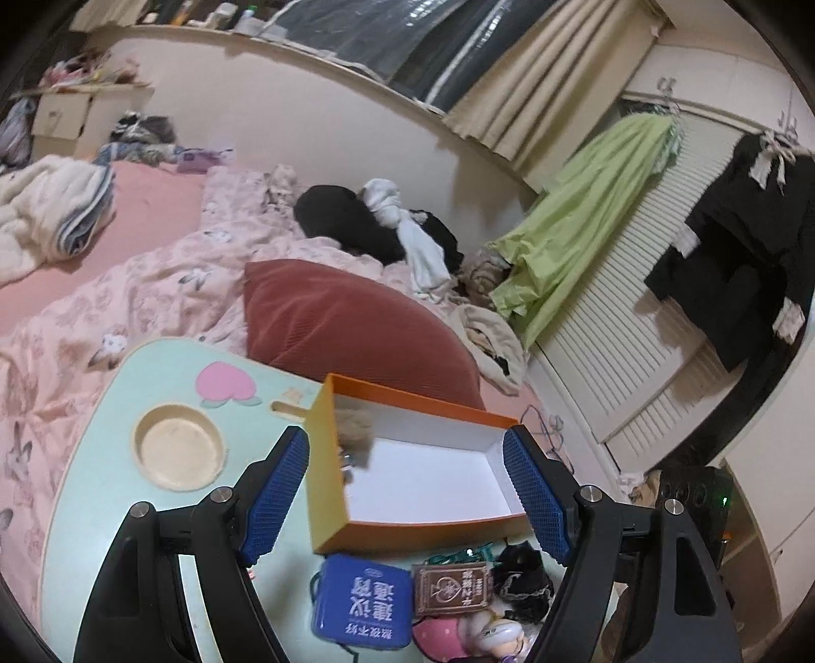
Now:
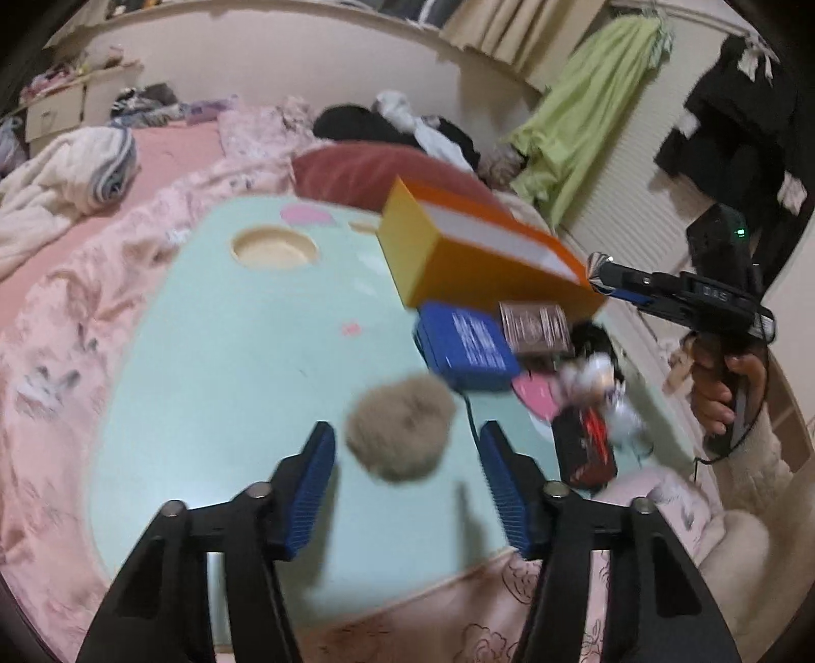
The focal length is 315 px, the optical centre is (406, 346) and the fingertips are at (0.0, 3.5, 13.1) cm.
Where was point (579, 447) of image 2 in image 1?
out of view
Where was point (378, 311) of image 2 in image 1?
[278, 556]
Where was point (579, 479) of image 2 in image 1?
out of view
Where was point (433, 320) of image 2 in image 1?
[332, 584]
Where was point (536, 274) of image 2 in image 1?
[467, 526]
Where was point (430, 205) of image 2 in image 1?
[364, 404]
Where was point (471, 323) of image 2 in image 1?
[375, 588]
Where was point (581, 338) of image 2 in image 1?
[509, 568]
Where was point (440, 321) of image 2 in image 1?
[339, 588]
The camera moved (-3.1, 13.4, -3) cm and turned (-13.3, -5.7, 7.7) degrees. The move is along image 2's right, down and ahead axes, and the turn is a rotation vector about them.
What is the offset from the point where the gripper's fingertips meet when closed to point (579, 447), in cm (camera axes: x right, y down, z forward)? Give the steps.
In image 1: out of view, so can't triangulate
Depth by eye ~ 18.1 cm
Right of the camera ~ 11.6 cm
Down from the camera ~ 6.8 cm
Offset = (right, down, depth) - fingertips = (11.6, 6.8, 18.1) - (0.0, 3.5, 13.1) = (11.6, 3.3, 5.0) cm
Between the fingers? no
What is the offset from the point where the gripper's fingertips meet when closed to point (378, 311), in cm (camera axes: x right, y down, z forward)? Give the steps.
In image 1: (278, 556)
Lens distortion: too large to triangulate
Depth by eye ~ 23.2 cm
Right of the camera = (x - centre x) * depth / focal length = (378 - 406) * 23.2 / 315 = -2.1 cm
Down from the camera = (y - centre y) * depth / focal length = (311 - 346) * 23.2 / 315 = -2.6 cm
Offset = (right, down, depth) - fingertips = (-2.1, -2.6, 23.2) - (0.0, 3.5, 13.1) = (-2.1, -6.1, 10.1) cm
Between the fingers? no
